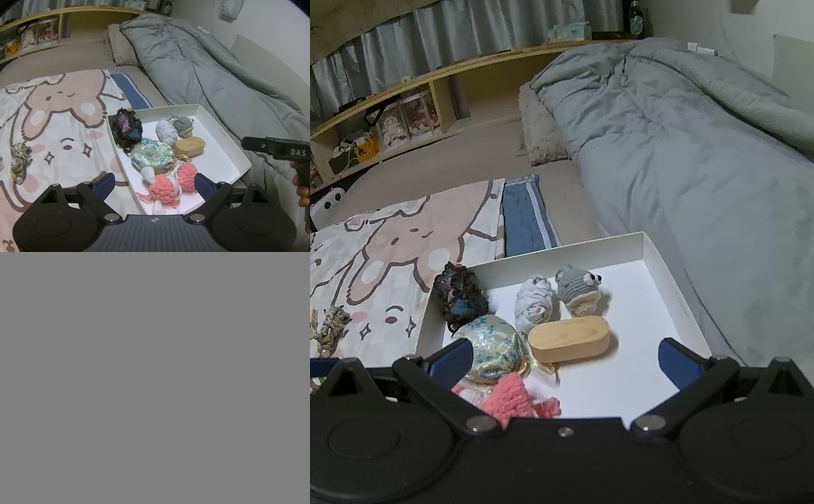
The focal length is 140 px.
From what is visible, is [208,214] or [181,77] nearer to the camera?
[208,214]

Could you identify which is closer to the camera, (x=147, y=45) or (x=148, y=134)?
(x=148, y=134)

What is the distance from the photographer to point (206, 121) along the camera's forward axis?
0.46 meters

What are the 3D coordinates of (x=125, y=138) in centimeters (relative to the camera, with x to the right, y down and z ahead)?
(-6.4, -0.6, 32.1)

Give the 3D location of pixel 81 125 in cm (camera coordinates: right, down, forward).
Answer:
(-19.8, -4.2, 35.2)

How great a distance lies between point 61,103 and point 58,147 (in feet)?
0.57

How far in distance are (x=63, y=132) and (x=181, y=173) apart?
30.9 cm

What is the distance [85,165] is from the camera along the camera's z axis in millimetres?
287

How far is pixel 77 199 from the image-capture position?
84 mm

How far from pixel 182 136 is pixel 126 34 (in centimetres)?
67.9

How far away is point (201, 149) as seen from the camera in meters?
0.37

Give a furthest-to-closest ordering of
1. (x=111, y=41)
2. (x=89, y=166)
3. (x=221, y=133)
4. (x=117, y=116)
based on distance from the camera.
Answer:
(x=111, y=41)
(x=221, y=133)
(x=117, y=116)
(x=89, y=166)

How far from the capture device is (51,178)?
0.24 meters

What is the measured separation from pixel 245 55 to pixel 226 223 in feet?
3.36

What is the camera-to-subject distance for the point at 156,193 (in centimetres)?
24.6

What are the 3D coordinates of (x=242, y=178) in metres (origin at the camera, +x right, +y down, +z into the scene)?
(0.263, 0.112, 0.363)

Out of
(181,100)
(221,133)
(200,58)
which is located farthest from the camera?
(200,58)

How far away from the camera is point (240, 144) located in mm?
374

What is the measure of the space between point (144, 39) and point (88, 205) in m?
0.78

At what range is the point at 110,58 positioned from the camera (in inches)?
28.60

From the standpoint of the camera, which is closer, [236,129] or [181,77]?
[236,129]

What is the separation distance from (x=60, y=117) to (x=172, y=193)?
35.8 cm

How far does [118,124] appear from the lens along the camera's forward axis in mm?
320
